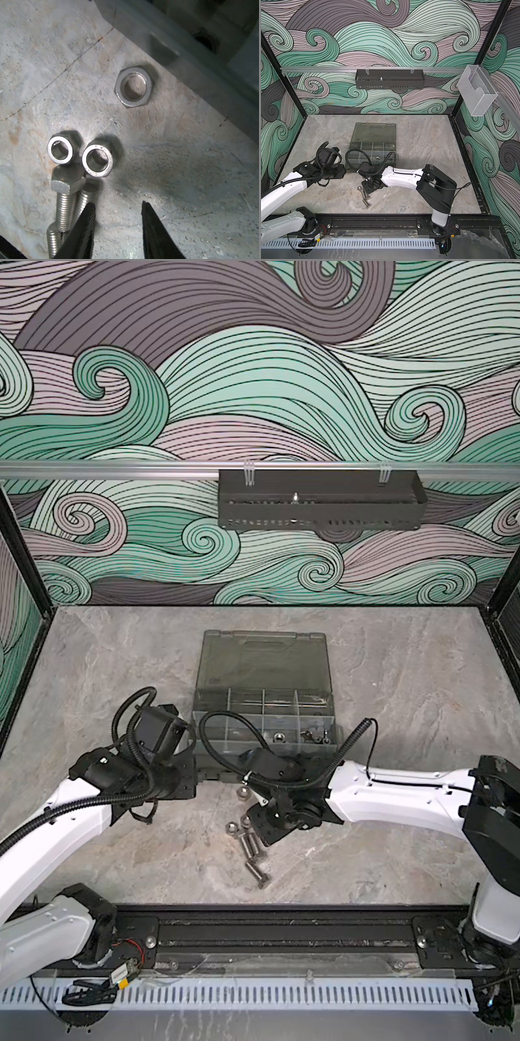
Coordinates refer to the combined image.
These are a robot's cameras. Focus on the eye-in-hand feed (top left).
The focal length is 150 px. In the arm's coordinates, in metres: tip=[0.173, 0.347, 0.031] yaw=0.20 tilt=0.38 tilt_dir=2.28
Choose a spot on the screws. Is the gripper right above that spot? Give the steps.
Screws: at (64, 201)
Where the gripper would land: (121, 189)
Error right in the picture: about -0.040 m
Error up in the picture: about -0.004 m
Picture right, in the arm's axes = (cos(yaw), sin(yaw)) = (cos(0.20), sin(0.20)) = (0.980, 0.199)
Picture up, in the arm's axes = (-sin(yaw), cos(yaw)) = (-0.199, 0.980)
Move = error right * picture right + error up * picture up = -0.040 * (0.980, 0.199) + (-0.004) * (-0.199, 0.980) = (-0.038, -0.012) m
New position = tip + move = (0.173, 0.347) + (-0.038, -0.012) = (0.135, 0.335) m
Distance to move = sqrt((-0.038)^2 + (-0.012)^2) = 0.040 m
Lined up (within 0.02 m)? 0.040 >= 0.02, so no
